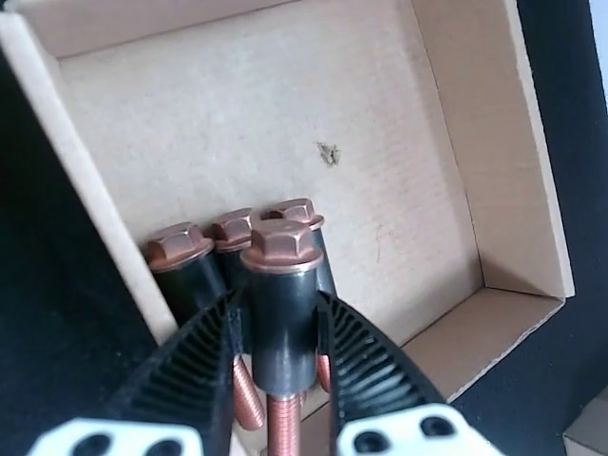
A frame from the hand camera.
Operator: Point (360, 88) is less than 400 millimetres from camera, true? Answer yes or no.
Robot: yes
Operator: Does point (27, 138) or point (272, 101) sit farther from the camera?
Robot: point (272, 101)
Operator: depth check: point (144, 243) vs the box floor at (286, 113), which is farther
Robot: box floor at (286, 113)
